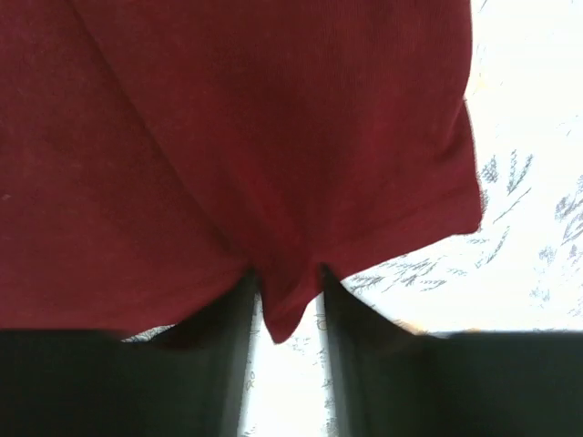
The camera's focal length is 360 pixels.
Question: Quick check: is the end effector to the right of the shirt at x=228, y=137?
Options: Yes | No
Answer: Yes

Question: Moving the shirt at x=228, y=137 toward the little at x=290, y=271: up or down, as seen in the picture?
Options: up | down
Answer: down

